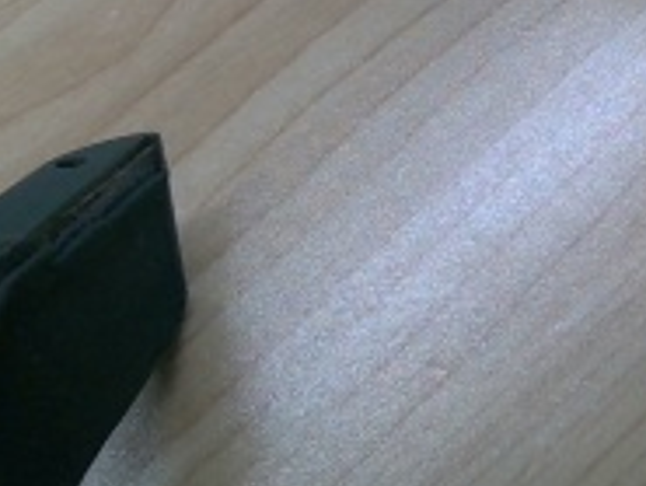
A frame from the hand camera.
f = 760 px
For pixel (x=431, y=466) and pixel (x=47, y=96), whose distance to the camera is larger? Pixel (x=47, y=96), I'd say.
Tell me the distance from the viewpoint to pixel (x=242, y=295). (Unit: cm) Estimated at 10.3 centimeters.
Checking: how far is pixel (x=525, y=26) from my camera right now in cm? I'd estimate 10.8 centimeters.
